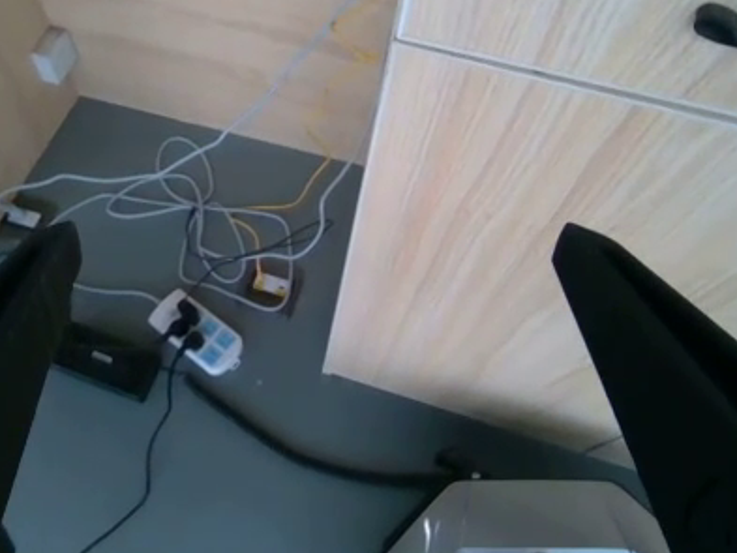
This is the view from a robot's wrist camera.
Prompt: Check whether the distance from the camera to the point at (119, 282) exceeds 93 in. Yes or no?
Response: no

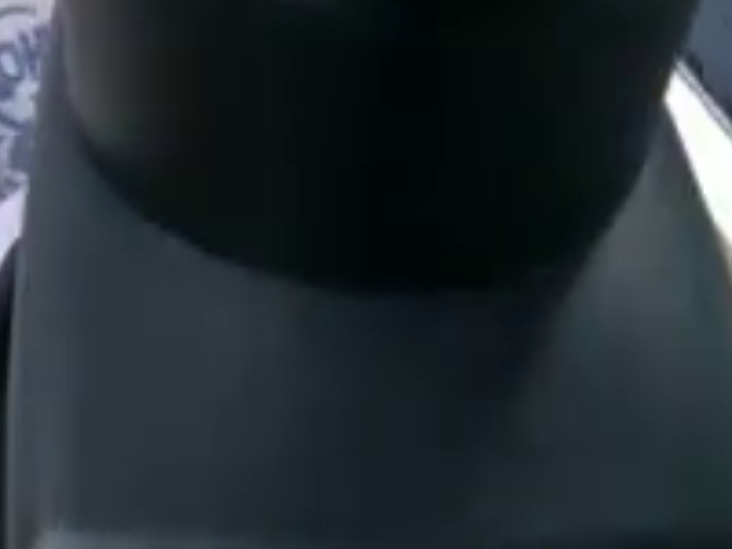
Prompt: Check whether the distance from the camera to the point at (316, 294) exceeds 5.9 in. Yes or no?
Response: no

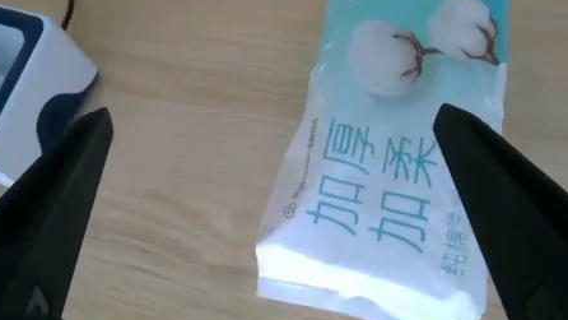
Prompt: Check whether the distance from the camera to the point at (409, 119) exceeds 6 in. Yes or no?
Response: yes

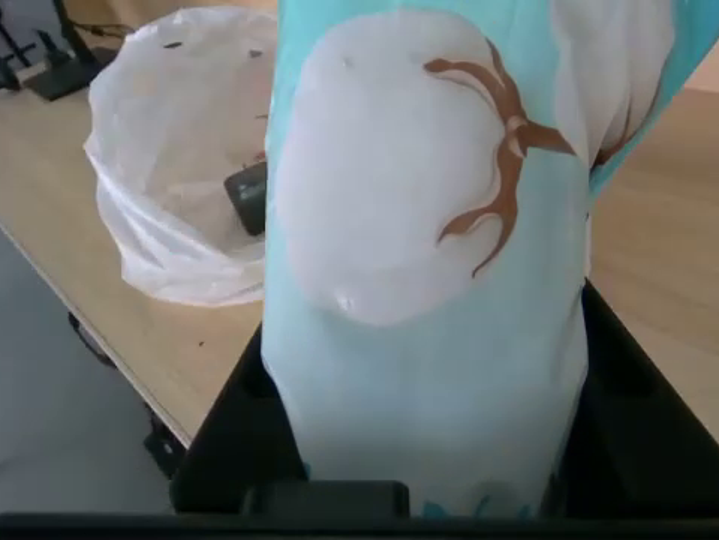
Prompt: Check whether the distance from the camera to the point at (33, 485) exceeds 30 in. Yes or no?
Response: yes

